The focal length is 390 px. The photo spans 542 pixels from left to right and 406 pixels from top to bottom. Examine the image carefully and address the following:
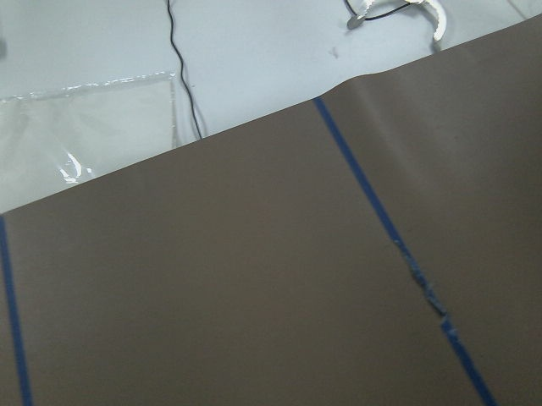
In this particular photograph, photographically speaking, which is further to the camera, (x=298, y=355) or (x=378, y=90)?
(x=378, y=90)

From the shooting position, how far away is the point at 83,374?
1.268 feet

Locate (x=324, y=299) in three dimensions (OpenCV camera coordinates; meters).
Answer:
(0.053, 0.093, 0.393)

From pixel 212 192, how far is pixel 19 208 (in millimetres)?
228

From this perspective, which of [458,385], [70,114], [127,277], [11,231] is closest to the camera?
[458,385]

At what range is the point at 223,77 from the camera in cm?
63.4

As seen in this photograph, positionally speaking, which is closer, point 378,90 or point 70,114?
point 378,90

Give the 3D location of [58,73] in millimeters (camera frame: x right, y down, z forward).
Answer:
(-357, -222, 658)

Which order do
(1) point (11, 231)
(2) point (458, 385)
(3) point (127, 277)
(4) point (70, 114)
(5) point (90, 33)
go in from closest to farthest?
(2) point (458, 385) → (3) point (127, 277) → (1) point (11, 231) → (4) point (70, 114) → (5) point (90, 33)

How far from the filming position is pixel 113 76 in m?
0.646

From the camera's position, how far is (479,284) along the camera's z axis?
38.5cm

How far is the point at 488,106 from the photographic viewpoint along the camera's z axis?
0.456 meters

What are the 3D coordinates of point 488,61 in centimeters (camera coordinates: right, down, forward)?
(26.4, -17.6, 47.8)

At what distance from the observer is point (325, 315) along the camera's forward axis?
387 mm

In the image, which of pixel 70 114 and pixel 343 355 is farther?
pixel 70 114

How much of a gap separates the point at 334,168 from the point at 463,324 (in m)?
0.203

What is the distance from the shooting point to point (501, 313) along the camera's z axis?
14.72 inches

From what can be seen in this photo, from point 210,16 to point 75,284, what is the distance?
50.2cm

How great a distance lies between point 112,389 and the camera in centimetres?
37.9

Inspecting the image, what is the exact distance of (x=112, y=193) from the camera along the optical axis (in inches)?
17.97

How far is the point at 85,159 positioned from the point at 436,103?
1.592 ft

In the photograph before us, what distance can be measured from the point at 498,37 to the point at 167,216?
46.0 centimetres

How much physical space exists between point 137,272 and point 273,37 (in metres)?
0.450
